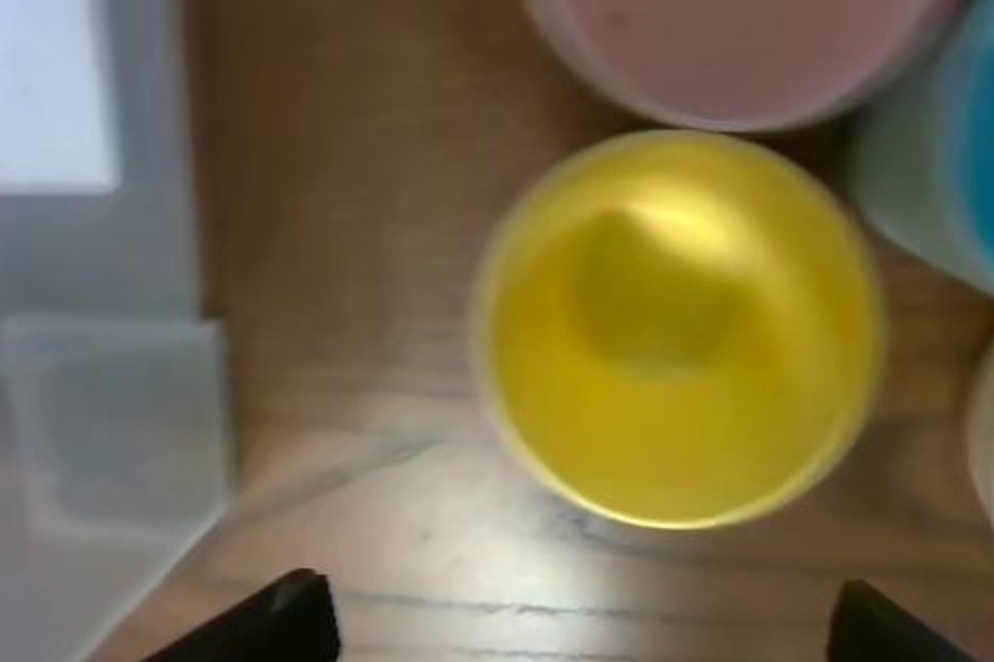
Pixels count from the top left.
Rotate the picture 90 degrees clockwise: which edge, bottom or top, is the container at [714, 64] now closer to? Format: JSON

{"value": "bottom"}

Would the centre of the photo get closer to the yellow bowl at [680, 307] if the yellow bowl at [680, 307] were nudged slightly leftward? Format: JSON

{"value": "yes"}

